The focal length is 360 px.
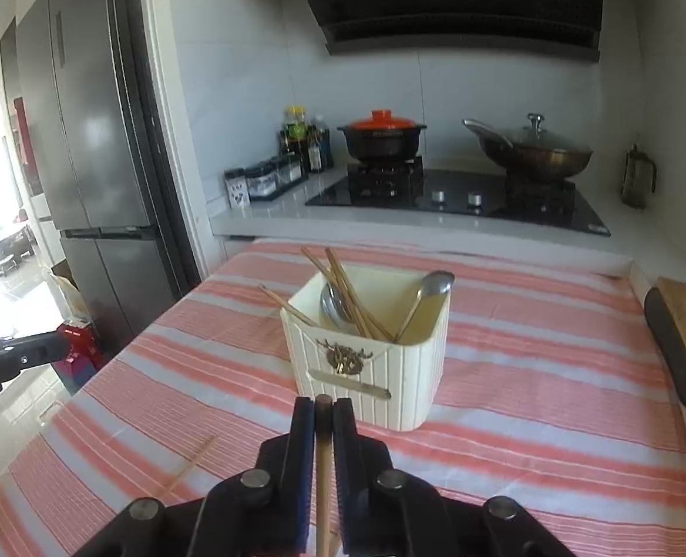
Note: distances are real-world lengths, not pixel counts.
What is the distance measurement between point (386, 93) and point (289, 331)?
1.081 meters

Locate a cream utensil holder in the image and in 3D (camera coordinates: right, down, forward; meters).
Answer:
[386, 368], at (0.042, 0.085, 0.333)

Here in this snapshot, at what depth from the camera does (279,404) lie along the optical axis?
42.5 centimetres

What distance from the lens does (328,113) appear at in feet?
4.133

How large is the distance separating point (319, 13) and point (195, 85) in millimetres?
477

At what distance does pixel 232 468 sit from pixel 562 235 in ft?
2.428

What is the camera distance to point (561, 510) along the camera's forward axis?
25.1 cm

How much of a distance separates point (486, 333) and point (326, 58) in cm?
113.9

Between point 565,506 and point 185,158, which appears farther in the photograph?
point 185,158

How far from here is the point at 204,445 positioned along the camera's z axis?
0.368 m

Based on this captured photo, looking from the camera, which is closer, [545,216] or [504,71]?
[545,216]

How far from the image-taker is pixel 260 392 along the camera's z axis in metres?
0.441

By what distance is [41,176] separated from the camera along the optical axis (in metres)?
1.156

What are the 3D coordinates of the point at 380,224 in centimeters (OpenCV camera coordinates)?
(8.1, -11.6, 76.4)

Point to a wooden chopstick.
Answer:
(322,522)

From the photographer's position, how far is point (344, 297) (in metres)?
0.437

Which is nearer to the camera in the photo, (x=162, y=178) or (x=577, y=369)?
(x=577, y=369)

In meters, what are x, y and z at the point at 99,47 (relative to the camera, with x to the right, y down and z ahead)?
(-0.684, -0.703, 0.710)

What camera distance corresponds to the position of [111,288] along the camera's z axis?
1264 millimetres
